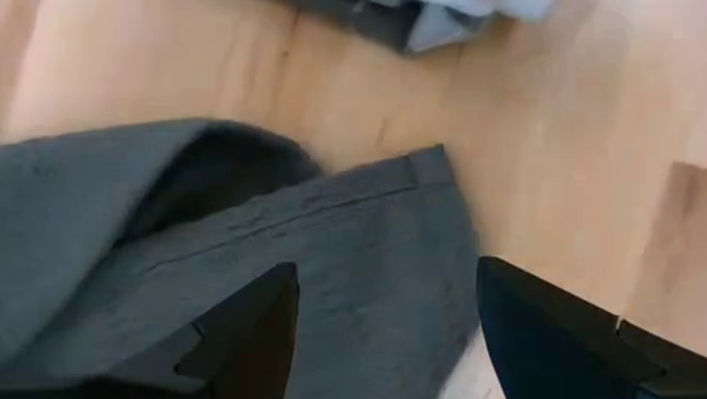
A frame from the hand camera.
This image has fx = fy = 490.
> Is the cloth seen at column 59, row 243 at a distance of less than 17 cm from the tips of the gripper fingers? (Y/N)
Y.
